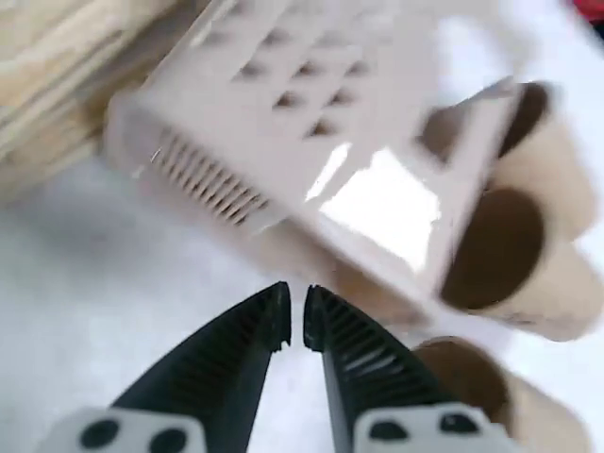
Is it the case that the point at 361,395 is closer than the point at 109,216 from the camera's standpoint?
Yes

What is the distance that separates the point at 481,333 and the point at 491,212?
85mm

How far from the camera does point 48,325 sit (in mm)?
168

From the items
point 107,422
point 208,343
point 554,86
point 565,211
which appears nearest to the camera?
point 107,422

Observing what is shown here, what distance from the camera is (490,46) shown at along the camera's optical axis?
34.0cm

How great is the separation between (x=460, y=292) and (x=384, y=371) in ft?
0.522

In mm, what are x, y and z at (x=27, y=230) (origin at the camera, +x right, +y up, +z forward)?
(-107, -4, 171)

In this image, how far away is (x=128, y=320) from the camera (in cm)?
18.2

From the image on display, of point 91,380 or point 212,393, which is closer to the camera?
point 212,393

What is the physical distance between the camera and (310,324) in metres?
0.124

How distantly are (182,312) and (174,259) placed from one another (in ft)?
0.080

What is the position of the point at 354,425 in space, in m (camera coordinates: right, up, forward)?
(0.010, -0.036, 0.077)

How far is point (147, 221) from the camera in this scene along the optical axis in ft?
0.633

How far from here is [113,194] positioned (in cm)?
18.8

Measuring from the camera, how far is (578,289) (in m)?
0.211

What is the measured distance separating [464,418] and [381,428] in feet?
0.050

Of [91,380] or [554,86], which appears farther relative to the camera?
[554,86]

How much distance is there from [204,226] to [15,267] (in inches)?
2.98

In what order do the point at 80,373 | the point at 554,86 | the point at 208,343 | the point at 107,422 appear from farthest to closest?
the point at 554,86
the point at 80,373
the point at 208,343
the point at 107,422

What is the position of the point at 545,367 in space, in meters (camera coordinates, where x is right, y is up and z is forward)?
(0.167, -0.099, 0.290)

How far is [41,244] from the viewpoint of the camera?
17.2 centimetres

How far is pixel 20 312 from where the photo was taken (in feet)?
0.539

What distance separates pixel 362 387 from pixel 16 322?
0.465 ft
